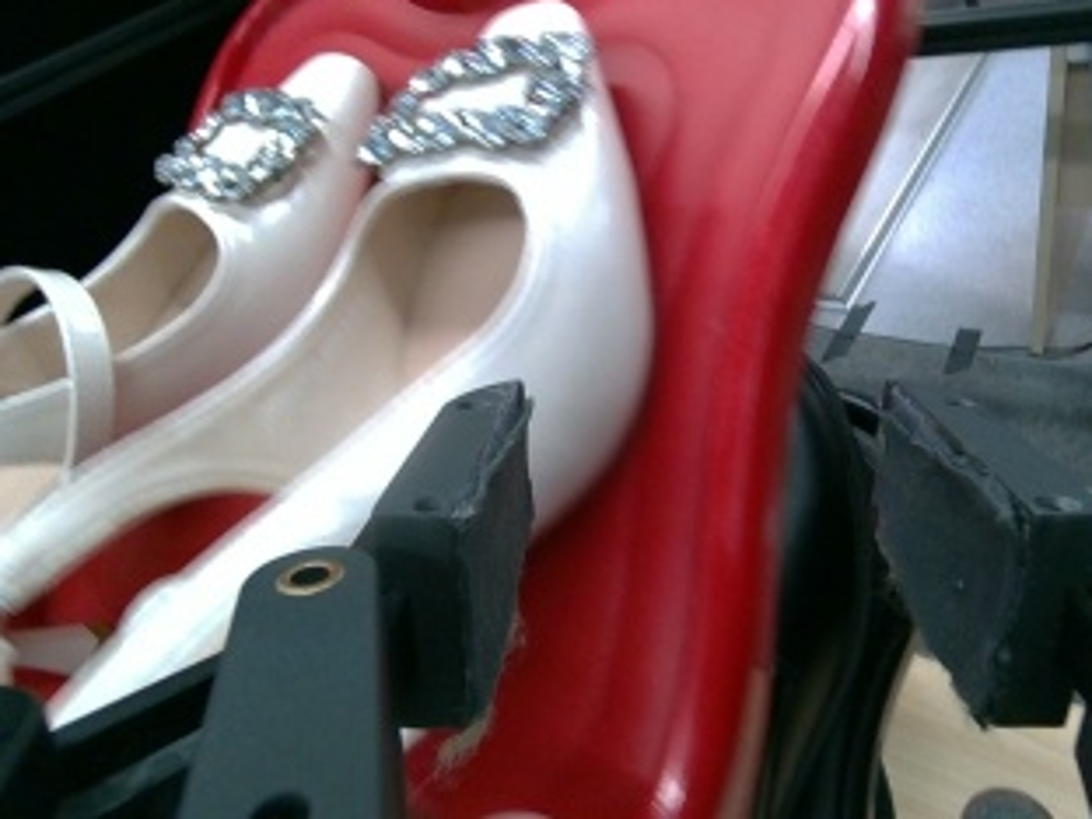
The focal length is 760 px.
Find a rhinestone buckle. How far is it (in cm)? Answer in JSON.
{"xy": [229, 180], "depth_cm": 21.5}
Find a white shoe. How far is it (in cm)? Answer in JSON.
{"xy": [173, 292], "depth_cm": 26.1}
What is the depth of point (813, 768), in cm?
29.9
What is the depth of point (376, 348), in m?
0.205
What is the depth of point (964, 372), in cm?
155.1
